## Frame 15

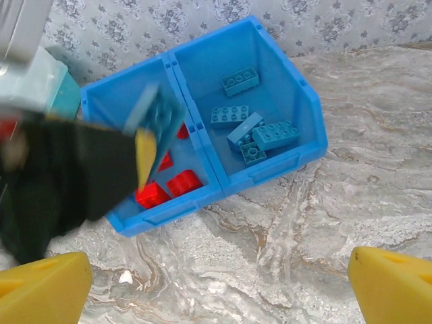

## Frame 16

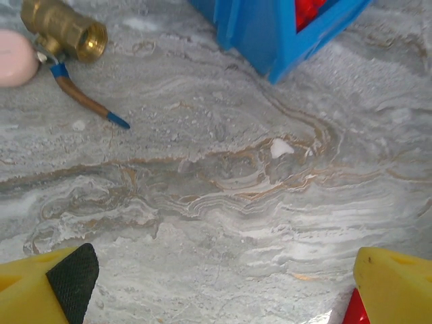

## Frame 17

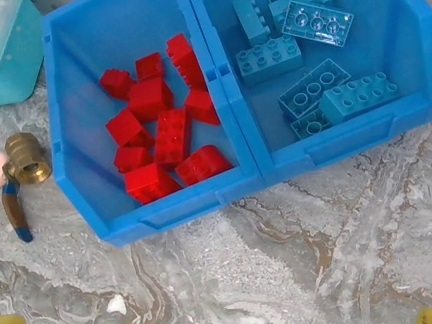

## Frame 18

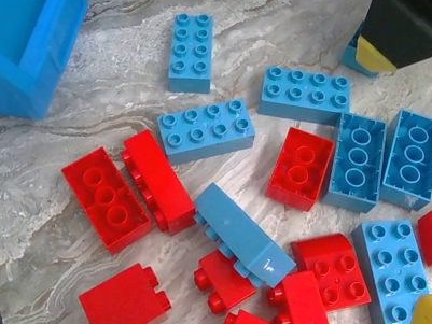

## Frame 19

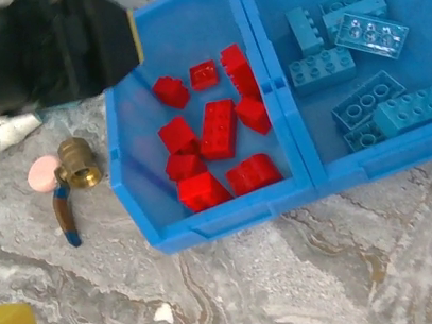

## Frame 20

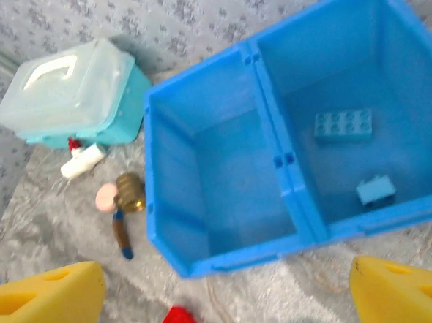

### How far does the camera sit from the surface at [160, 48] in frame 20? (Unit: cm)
54.0

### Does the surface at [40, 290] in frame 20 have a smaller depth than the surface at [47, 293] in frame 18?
yes

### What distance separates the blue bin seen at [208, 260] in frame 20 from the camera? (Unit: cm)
30.7

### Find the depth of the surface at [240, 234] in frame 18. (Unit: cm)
23.2

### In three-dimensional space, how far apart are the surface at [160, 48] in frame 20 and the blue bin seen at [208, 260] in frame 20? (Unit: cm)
40.8

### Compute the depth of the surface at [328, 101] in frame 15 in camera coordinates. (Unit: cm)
44.5

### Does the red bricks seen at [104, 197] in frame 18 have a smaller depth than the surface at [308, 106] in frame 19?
yes

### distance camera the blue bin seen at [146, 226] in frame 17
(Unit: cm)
34.4

